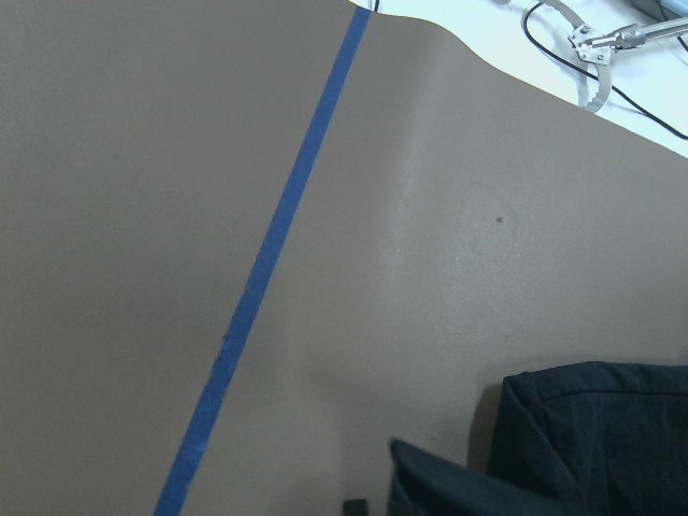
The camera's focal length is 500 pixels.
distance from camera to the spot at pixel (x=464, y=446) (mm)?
247 millimetres

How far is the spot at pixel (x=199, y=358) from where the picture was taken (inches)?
8.9 inches

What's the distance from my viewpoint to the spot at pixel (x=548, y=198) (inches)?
12.5 inches

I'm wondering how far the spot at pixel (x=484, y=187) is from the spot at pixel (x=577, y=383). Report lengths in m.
0.124 metres

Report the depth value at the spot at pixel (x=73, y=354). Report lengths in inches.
8.4 inches

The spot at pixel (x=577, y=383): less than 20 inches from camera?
yes

